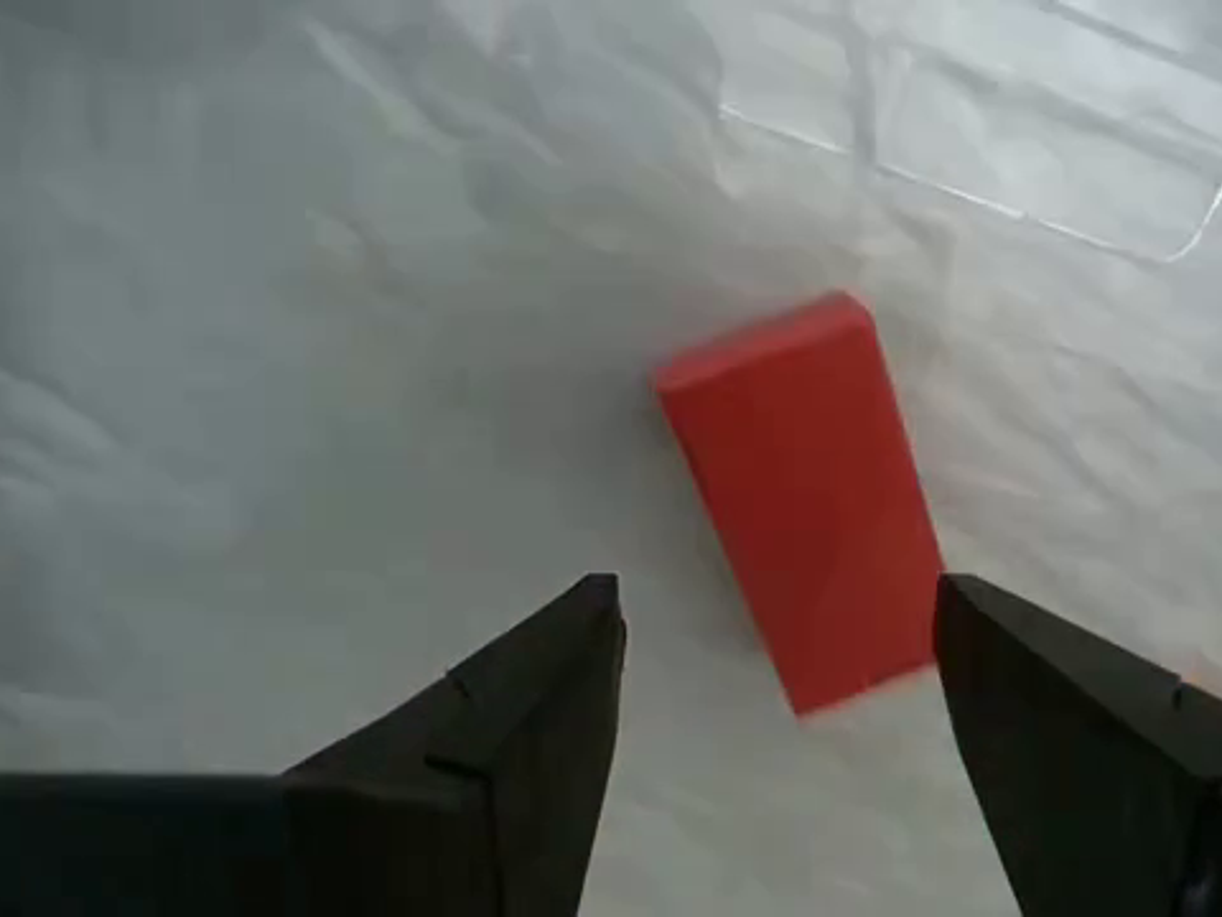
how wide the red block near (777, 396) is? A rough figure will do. Something like 3 centimeters.
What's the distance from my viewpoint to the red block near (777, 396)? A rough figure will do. 12 centimeters from the camera.
